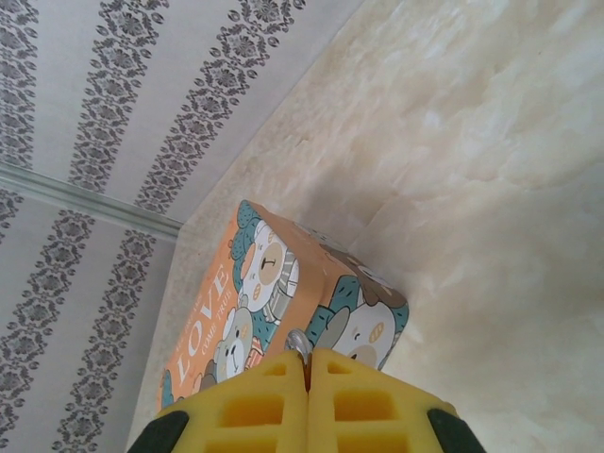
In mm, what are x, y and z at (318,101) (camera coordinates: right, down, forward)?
(17, -137, 394)

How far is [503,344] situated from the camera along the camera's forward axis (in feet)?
0.490

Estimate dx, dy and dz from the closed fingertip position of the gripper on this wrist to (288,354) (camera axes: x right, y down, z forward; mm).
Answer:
(-4, -6, -6)

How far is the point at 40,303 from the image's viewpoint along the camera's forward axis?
27.38 inches

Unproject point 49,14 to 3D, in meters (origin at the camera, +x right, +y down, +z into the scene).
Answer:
(-0.315, -0.269, 0.458)

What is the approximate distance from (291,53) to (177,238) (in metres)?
0.551

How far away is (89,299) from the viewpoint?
74.3 cm

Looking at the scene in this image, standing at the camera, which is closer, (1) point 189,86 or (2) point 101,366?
(1) point 189,86

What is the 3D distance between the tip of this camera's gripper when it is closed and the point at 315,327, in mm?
81

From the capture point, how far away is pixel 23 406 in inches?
24.66

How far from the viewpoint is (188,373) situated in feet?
0.800

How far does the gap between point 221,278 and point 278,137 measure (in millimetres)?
263

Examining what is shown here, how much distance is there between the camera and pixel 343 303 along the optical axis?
0.176 meters

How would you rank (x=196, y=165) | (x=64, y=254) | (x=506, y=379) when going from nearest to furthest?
(x=506, y=379) → (x=196, y=165) → (x=64, y=254)

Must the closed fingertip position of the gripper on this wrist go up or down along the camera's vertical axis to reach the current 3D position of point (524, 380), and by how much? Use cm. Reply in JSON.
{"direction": "down", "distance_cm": 2.1}

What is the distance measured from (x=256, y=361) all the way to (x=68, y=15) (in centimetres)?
51.5

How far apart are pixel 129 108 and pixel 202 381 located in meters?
0.512

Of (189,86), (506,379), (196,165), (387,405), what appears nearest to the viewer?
(387,405)

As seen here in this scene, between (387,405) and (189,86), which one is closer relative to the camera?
(387,405)

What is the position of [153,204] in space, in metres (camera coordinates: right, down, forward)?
(-0.330, -0.058, 0.822)

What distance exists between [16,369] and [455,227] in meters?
0.771

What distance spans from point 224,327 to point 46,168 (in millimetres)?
716

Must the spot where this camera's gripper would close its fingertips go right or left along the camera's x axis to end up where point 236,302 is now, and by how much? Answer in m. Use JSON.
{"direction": "left", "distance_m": 0.038}

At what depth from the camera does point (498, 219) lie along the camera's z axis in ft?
0.556

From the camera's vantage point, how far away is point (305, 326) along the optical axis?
0.168 metres

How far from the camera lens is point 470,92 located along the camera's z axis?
210 mm
